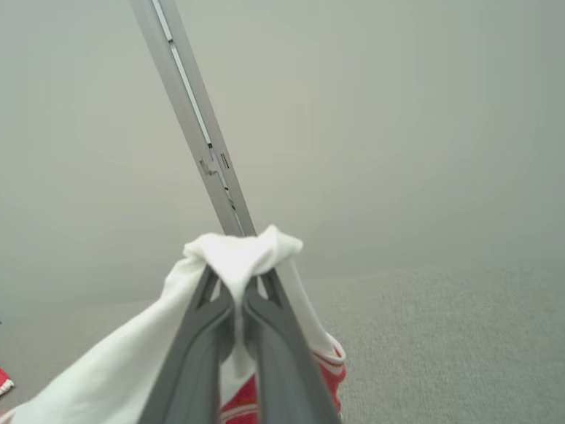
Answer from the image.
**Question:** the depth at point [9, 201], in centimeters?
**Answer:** Approximately 86.8 centimeters.

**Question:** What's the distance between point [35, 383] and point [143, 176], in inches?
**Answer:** About 18.8 inches, straight-line.

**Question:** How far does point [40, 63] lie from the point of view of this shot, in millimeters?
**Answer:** Depth: 694 millimeters.

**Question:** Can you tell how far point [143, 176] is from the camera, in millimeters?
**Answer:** Around 799 millimeters.

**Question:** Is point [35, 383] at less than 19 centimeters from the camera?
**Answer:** No.

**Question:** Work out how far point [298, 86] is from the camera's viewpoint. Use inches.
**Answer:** Approximately 27.3 inches.

